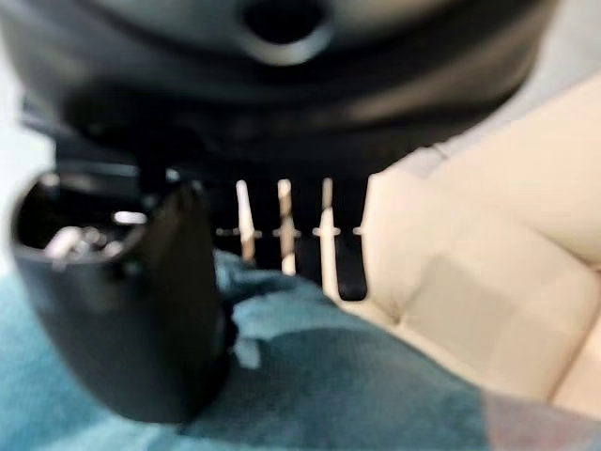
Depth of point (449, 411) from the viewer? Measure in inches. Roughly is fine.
3 in.
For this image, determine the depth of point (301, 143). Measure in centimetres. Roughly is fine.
6 cm.
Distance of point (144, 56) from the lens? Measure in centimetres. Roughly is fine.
5 cm.
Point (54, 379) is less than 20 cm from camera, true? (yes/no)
Yes.
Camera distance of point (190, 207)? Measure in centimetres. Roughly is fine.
8 cm.
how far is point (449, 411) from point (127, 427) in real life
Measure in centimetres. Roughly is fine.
9 cm.
